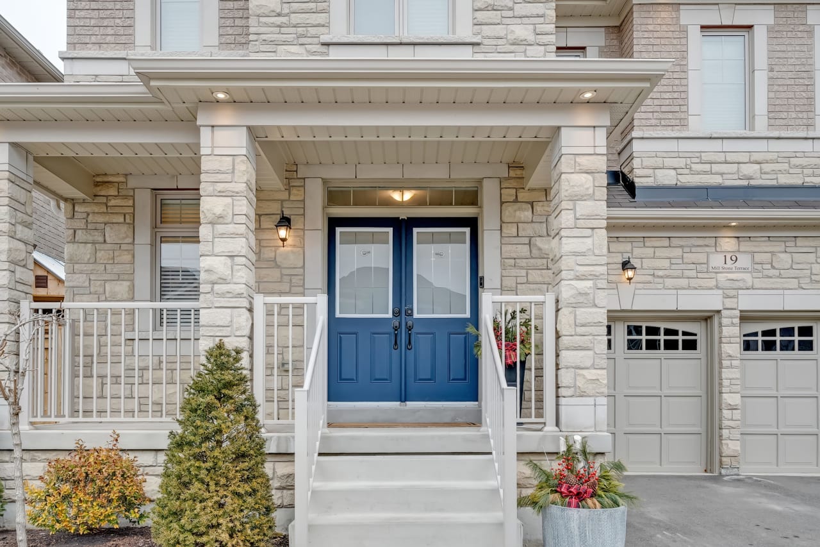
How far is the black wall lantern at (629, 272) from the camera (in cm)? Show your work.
Opposite edges: (623, 260), (633, 279)
Physical span ~ 22.5 cm
Span in pixels = sqrt((633 - 623)**2 + (279 - 260)**2) = 21 px
Focal length ~ 660 px
Distance = focal length * physical span / span in pixels = 660 * 22.5 / 21 = 707.1 cm
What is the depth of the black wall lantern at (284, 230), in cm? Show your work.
Opposite edges: (283, 210), (283, 246)
Physical span ~ 33.3 cm
Span in pixels = 246 - 210 = 36 px
Distance = focal length * physical span / span in pixels = 660 * 33.3 / 36 = 610.5 cm
